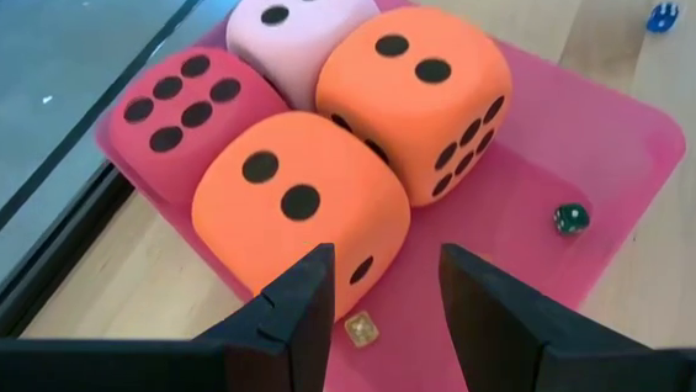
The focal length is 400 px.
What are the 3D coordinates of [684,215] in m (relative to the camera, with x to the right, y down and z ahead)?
(0.193, 0.011, 0.228)

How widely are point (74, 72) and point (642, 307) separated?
85.45 inches

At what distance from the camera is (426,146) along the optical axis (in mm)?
183

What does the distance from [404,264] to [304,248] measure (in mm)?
102

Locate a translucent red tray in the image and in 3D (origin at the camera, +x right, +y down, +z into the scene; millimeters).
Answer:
[615,151], at (167, -28, 247)

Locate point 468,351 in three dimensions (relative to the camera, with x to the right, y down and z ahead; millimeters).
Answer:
(26, 34, 86)

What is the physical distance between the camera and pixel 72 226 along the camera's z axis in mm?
278

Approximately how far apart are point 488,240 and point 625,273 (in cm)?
7.4

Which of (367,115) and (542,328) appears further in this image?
(367,115)

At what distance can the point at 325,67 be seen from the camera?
20.0cm

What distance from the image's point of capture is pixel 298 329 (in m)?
0.065

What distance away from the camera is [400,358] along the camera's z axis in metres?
0.221

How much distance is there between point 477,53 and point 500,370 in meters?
0.156

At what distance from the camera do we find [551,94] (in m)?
0.273

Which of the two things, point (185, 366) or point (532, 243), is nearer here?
point (185, 366)

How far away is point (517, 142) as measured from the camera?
0.861 feet

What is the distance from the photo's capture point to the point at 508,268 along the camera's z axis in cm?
23.3
